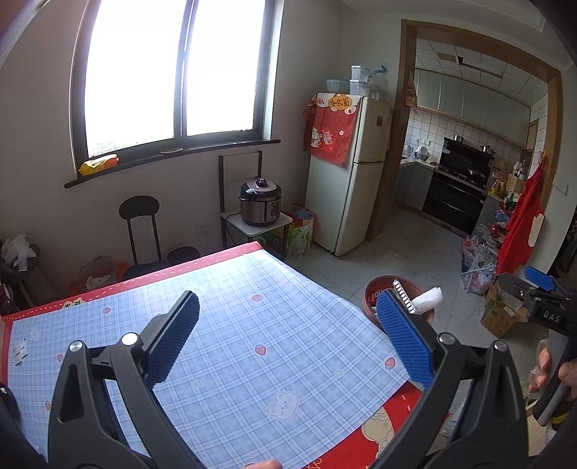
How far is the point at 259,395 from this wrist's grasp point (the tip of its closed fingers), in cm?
36.1

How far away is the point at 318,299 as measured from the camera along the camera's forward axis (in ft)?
1.83

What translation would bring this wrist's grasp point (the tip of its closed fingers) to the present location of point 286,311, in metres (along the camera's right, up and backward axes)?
(-0.006, -0.169, -0.413)

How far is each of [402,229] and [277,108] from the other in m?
2.09

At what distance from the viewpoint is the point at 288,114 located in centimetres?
164.7

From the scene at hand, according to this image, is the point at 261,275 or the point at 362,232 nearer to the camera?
the point at 261,275

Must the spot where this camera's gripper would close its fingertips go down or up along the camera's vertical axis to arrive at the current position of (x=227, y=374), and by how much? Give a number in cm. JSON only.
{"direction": "down", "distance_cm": 25.9}

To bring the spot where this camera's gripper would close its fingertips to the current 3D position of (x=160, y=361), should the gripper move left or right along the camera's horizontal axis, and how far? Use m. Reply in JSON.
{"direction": "left", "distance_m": 0.050}

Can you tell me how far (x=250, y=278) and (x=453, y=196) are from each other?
10.521 ft

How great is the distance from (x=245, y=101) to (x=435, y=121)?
3.11m

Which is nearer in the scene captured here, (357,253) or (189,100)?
(189,100)

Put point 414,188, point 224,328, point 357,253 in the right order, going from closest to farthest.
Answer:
1. point 224,328
2. point 357,253
3. point 414,188

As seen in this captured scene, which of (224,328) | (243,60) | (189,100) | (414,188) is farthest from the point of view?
(414,188)

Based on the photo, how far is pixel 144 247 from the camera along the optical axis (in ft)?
4.14

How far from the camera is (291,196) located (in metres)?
2.10

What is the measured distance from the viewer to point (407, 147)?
10.120 ft

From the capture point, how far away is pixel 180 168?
1.25m

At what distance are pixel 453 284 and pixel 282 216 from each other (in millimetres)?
1788

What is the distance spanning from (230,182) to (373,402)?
1555mm

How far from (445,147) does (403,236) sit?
5.901 feet

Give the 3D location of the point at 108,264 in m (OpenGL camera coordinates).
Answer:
(-1.108, -0.204, -1.021)

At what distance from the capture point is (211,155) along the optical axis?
1370 mm

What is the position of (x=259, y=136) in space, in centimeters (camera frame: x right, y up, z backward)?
(-24.7, 77.8, -171.3)

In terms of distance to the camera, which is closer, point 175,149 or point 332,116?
point 175,149

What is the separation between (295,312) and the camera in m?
0.54

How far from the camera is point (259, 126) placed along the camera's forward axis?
5.533 feet

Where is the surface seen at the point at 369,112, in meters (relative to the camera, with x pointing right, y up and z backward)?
(0.568, 0.847, -1.347)
